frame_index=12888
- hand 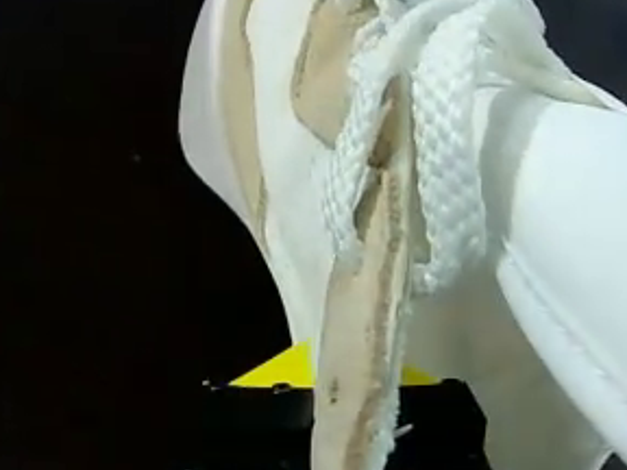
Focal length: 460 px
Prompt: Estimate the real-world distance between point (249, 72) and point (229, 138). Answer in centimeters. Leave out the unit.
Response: 2

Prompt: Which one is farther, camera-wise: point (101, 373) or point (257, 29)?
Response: point (101, 373)

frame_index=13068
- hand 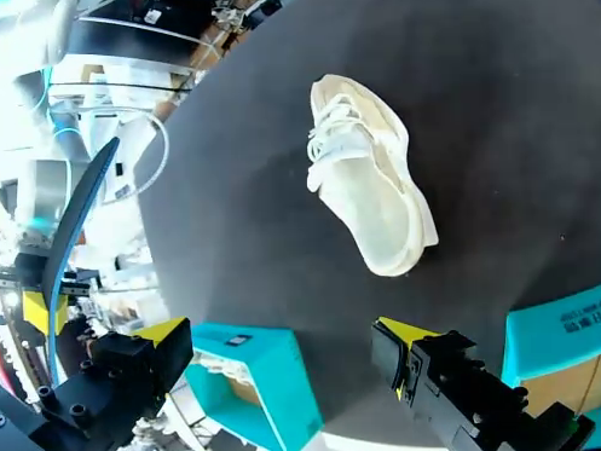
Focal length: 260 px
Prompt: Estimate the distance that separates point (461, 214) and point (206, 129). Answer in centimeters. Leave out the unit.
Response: 57

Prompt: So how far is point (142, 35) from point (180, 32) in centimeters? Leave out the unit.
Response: 34

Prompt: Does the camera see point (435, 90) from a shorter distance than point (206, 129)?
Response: yes

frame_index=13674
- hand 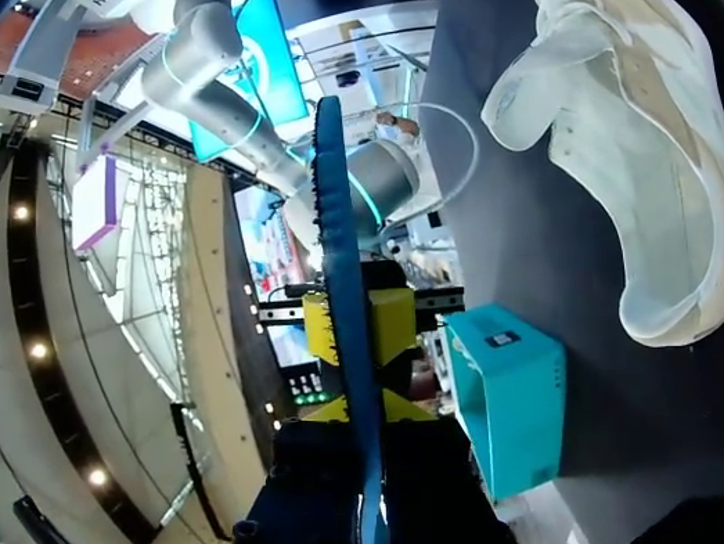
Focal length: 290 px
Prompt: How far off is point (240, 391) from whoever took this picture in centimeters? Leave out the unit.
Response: 526

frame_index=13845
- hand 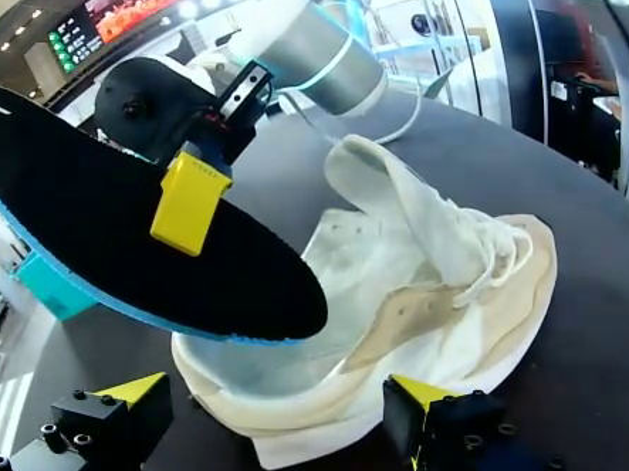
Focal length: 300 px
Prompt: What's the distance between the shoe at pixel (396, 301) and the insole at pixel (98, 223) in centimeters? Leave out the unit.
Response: 12

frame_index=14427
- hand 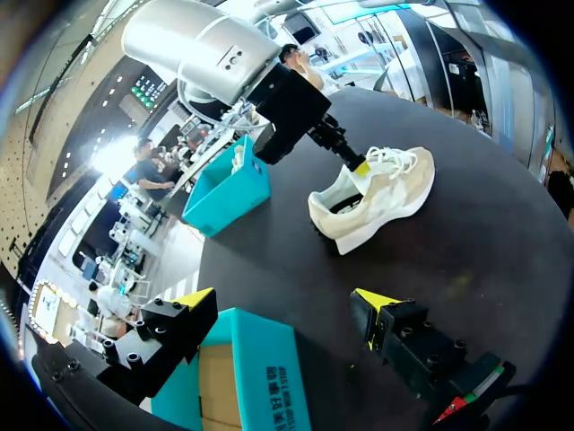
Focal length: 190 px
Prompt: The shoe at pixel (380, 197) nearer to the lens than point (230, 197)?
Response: yes

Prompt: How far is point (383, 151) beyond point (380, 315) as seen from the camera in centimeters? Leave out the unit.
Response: 22

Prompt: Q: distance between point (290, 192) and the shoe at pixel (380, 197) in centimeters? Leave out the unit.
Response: 32

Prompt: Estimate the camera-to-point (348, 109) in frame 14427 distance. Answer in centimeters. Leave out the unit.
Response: 70

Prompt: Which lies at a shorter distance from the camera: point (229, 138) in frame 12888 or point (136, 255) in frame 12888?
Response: point (229, 138) in frame 12888

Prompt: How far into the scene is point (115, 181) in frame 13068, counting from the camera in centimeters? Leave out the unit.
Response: 316

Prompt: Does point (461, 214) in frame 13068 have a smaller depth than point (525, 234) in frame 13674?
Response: yes

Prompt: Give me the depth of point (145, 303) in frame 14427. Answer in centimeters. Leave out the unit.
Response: 270

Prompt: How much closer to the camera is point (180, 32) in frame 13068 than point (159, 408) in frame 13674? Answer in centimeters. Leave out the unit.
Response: 226

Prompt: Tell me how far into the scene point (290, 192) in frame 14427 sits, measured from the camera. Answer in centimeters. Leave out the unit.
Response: 56

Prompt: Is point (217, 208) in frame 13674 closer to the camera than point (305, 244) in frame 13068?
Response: no

